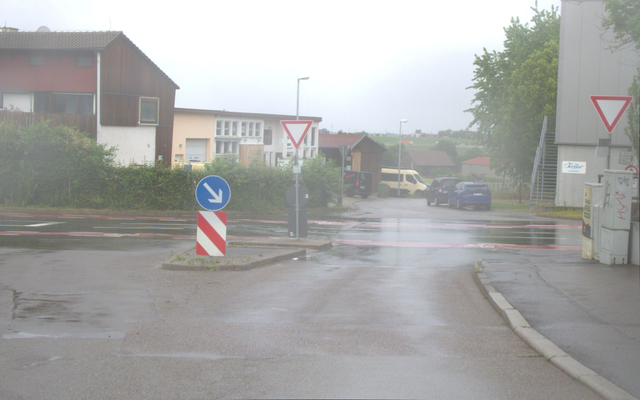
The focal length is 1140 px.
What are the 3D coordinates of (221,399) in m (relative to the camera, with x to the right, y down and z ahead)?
(-0.67, 1.41, 7.96)

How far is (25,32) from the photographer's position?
195 feet

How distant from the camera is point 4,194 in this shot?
4852 cm

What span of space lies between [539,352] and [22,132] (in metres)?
40.8

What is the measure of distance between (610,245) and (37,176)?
3289cm

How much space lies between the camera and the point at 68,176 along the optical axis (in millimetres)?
48011

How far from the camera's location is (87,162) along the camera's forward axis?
47910mm

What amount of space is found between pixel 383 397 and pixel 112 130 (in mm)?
49743

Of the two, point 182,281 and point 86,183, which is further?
point 86,183

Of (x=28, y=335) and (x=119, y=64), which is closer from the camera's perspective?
(x=28, y=335)

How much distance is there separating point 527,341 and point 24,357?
477 centimetres

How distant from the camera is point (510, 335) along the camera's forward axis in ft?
37.9

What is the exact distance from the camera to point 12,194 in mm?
48316

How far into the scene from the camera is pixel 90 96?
58208 mm

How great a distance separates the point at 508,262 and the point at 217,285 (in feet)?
19.3

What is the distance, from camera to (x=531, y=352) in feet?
34.3

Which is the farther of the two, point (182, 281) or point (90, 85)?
point (90, 85)

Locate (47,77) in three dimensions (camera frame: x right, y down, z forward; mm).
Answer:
(-13843, -6043, 58511)

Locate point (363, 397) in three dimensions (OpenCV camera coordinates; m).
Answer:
(0.32, 1.40, 7.96)

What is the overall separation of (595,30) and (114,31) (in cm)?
2444

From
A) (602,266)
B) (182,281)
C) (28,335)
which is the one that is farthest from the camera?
(602,266)

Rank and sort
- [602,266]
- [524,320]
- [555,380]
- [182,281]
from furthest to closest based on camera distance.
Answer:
[602,266]
[182,281]
[524,320]
[555,380]

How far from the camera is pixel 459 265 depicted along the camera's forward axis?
2129cm
